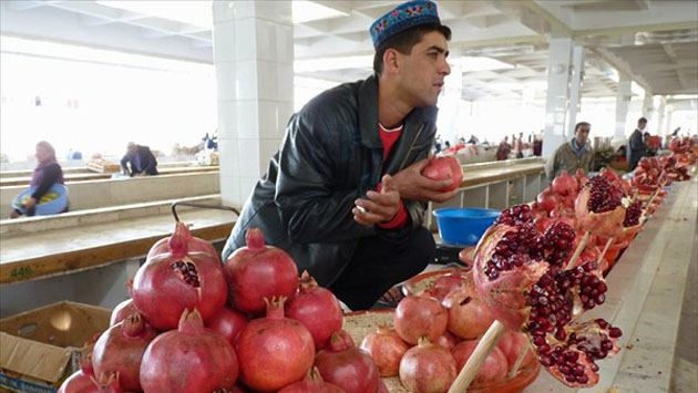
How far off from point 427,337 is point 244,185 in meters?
3.05

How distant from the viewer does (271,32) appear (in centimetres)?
378

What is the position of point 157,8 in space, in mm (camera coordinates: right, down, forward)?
(-3716, -3662, 9023)

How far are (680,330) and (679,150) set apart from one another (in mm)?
1626

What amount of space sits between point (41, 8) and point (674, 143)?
38.4ft

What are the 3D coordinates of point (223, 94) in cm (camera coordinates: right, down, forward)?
(-107, -87, 395)

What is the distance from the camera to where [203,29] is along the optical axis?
36.9ft

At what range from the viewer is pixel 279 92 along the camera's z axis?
394 cm

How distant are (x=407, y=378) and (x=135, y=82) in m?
16.3

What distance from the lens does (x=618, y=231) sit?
1.29 m

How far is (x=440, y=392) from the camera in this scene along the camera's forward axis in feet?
3.54

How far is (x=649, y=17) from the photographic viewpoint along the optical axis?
939cm

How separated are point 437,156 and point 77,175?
7.52 metres

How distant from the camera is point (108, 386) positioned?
0.63 metres

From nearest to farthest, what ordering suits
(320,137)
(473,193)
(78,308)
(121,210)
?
(320,137)
(78,308)
(121,210)
(473,193)

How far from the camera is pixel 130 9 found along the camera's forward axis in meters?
9.20

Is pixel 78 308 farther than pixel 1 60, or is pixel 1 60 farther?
pixel 1 60

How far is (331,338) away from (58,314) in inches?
83.2

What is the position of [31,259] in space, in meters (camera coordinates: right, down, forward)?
(-1.56, 0.31, 2.28)

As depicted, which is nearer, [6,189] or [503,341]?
[503,341]

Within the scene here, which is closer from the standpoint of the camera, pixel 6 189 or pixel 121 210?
pixel 121 210

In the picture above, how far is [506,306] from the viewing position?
66 centimetres

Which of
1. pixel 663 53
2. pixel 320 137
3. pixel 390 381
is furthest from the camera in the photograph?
pixel 663 53
